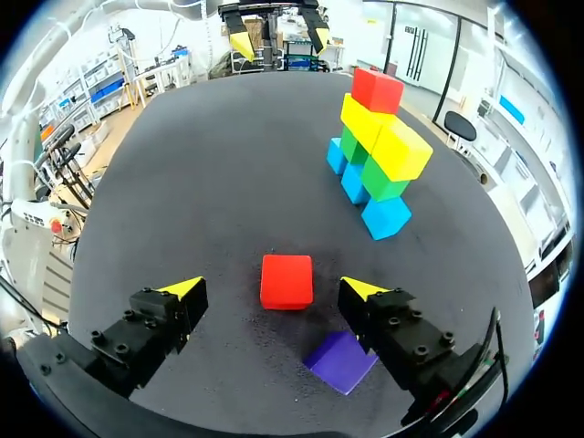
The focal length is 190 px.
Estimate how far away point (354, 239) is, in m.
0.155
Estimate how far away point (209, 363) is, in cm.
9.4
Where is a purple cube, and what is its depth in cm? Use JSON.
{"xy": [339, 362], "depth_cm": 7.5}
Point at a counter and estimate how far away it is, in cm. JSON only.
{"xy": [182, 165], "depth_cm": 21.0}
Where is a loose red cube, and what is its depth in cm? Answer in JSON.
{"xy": [286, 282], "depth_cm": 10.4}
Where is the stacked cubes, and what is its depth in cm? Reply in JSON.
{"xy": [374, 155], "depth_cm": 12.8}
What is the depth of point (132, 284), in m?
0.122
